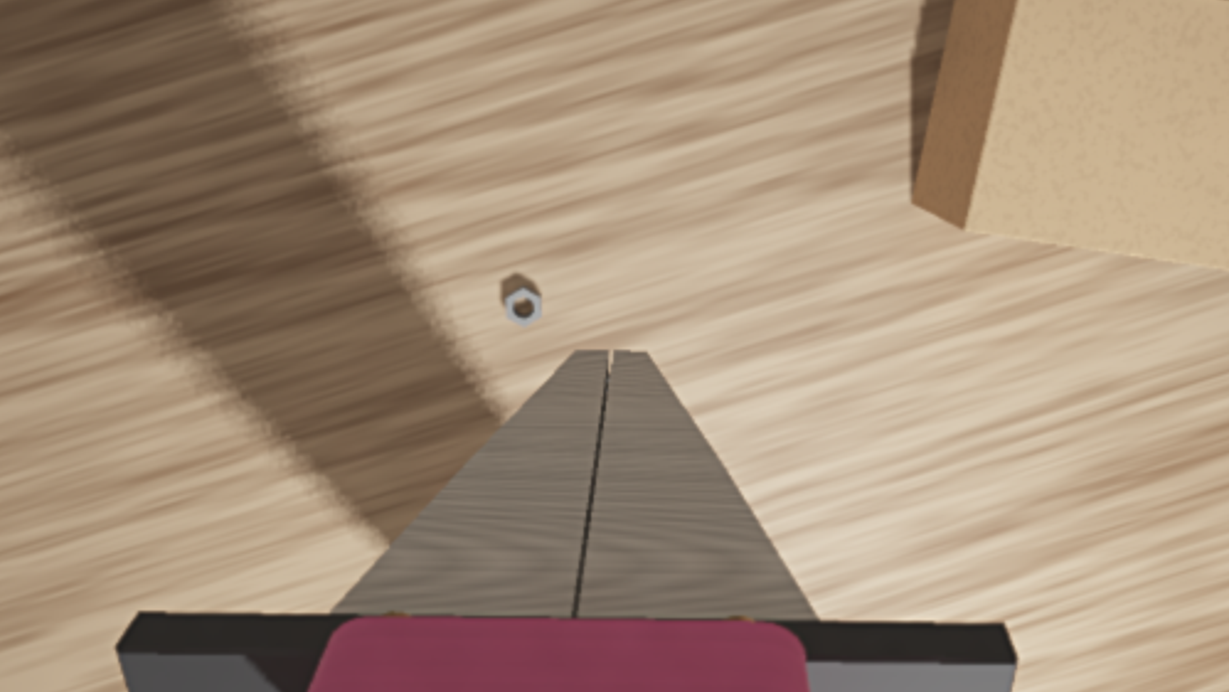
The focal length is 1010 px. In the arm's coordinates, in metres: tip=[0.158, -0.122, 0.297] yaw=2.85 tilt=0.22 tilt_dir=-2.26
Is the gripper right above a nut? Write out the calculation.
Nut: pixel (523, 316)
Spot straight below the gripper: (596, 158)
Error right in the picture ≈ -0.034 m
Error up in the picture ≈ -0.073 m
Picture right, in the arm's axes = (cos(yaw), sin(yaw)) = (cos(2.85), sin(2.85)) = (-0.958, 0.287)
Picture up, in the arm's axes = (-sin(yaw), cos(yaw)) = (-0.287, -0.958)
Move = error right × picture right + error up × picture up = -0.034 × (-0.958, 0.287) + (-0.073) × (-0.287, -0.958) = (0.054, 0.060) m
Target = tip + move = (0.158, -0.122) + (0.054, 0.060) = (0.212, -0.062) m
Length of the move = √(0.054² + 0.060²) = 0.081 m
Lined up (within 0.02 m)? 0.081 ≥ 0.02, so no
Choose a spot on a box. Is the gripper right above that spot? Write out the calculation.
Box: pixel (1107, 112)
Spot straight below the gripper: (596, 158)
Error right in the picture ≈ 0.202 m
Error up in the picture ≈ 0.028 m
Picture right, in the arm's axes = (cos(yaw), sin(yaw)) = (cos(2.85), sin(2.85)) = (-0.958, 0.287)
Picture up, in the arm's axes = (-sin(yaw), cos(yaw)) = (-0.287, -0.958)
Move = error right × picture right + error up × picture up = 0.202 × (-0.958, 0.287) + 0.028 × (-0.287, -0.958) = (-0.202, 0.031) m
Target = tip + move = (0.158, -0.122) + (-0.202, 0.031) = (-0.044, -0.091) m
Length of the move = √((-0.202)² + 0.031²) = 0.204 m
Lined up (within 0.02 m)? 0.204 ≥ 0.02, so no
